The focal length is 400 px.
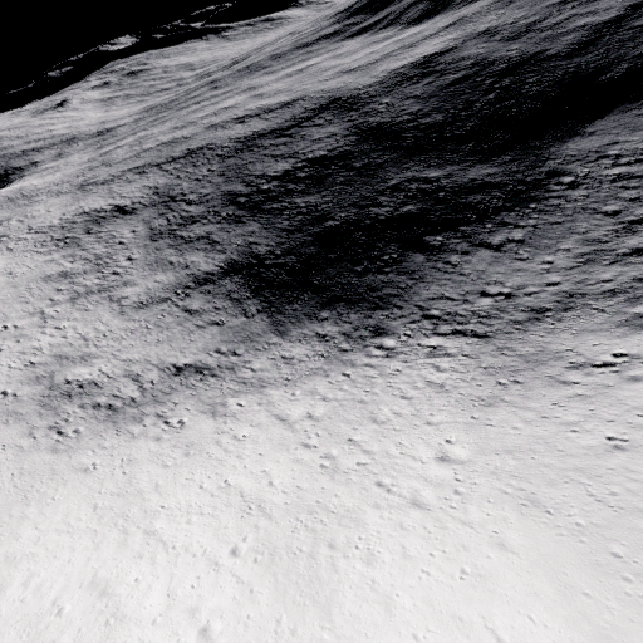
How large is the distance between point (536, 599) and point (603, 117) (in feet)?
148

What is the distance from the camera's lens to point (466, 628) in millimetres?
13196

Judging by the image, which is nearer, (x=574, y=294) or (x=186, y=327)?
(x=574, y=294)

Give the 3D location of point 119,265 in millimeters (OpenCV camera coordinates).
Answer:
(-25263, -7109, 50248)

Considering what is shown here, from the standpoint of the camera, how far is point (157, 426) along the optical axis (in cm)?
3083

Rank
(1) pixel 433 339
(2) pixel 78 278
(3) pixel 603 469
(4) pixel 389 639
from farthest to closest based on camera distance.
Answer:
(2) pixel 78 278 > (1) pixel 433 339 > (3) pixel 603 469 > (4) pixel 389 639

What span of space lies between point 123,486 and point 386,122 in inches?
2208

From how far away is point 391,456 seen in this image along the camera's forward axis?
22124 millimetres

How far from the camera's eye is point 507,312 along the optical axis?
28820 mm

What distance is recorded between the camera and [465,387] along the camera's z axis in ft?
82.8

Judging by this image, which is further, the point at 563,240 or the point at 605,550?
the point at 563,240

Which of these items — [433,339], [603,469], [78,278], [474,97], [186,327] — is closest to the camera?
[603,469]

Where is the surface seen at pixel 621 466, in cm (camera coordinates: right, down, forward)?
(1260, 606, 1714)

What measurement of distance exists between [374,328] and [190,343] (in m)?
17.4

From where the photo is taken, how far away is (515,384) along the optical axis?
23.8 m

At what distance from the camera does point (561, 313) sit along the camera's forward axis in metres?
26.4

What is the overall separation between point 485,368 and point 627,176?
22.2 metres

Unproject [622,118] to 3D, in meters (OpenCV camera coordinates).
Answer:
(29.33, -19.83, 38.08)

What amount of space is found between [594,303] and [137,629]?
29540 millimetres

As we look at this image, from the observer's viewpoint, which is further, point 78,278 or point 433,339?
point 78,278

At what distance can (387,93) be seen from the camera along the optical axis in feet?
217

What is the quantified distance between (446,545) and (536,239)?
1025 inches

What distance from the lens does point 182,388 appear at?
111ft
